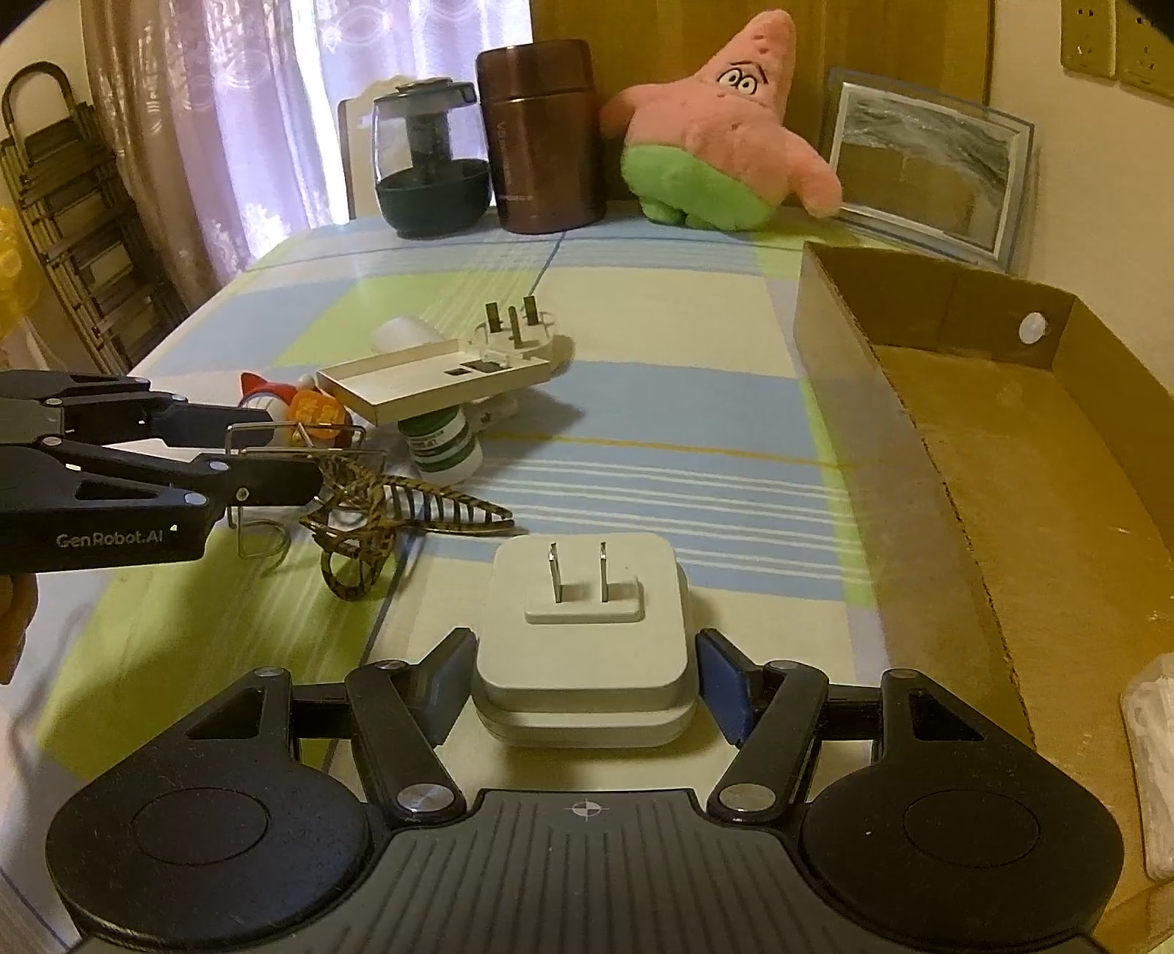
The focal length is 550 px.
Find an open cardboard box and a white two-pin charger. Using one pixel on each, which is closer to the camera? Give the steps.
Open cardboard box: pixel (1028, 455), depth ≈ 22.6 cm
White two-pin charger: pixel (588, 638), depth ≈ 12.8 cm
Depths: 12.8 < 22.6
Closer to the camera: white two-pin charger
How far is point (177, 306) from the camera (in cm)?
165.1
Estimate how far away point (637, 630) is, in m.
0.13
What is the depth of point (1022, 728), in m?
0.08
